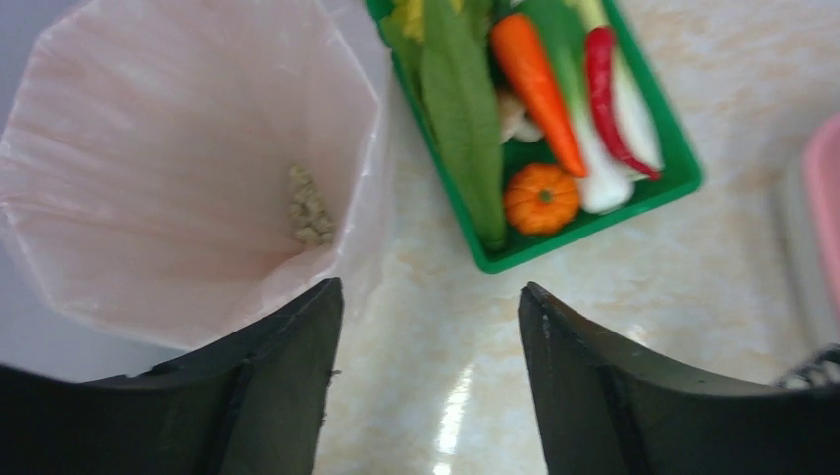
Pushing the pink-lined white bin seen at x=809, y=190 rightward: does that bring it nearer the image centre? no
Would the red chilli be cut away before the middle if you cropped the photo bit by bit from its right side? yes
Suppose the red chilli gets bumped leftward in the photo. Does that move it toward the centre? yes
